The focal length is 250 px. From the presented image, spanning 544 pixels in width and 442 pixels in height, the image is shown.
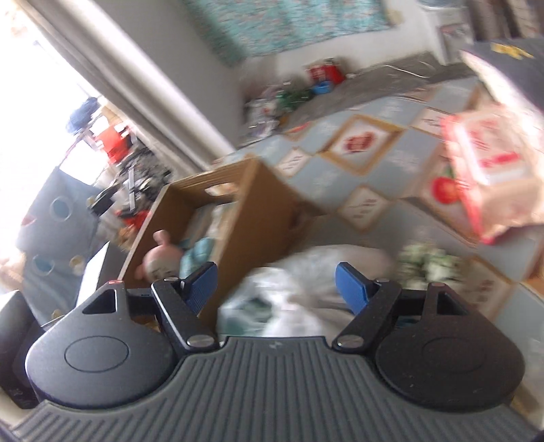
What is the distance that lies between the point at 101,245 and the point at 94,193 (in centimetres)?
54.0

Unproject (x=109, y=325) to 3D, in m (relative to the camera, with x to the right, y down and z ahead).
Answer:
(-0.048, 0.033, 0.056)

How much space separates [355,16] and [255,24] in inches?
26.29

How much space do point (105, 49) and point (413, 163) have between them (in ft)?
6.042

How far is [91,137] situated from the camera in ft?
6.919

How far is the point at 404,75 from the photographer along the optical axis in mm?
1226

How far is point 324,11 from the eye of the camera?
122.5cm

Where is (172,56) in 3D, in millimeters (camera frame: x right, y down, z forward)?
(-688, -1005, 1350)

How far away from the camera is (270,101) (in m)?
1.701

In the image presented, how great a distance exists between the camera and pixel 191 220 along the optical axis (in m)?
0.561

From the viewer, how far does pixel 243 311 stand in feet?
0.809

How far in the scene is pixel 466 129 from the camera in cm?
25.2

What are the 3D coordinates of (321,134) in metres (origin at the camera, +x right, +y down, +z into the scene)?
(0.093, -0.161, 0.523)

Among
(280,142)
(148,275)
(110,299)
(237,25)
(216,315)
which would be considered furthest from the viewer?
(237,25)

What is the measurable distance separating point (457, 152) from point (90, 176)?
300.4cm

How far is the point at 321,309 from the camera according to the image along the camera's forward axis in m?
0.229

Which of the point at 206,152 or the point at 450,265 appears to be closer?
the point at 450,265

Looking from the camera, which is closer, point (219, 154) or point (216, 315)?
point (216, 315)

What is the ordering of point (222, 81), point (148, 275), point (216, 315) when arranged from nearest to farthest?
point (216, 315)
point (148, 275)
point (222, 81)

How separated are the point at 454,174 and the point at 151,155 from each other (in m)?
2.059

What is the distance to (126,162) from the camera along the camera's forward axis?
6.412 feet

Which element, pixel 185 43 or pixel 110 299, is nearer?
pixel 110 299

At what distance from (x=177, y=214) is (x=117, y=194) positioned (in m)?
2.058
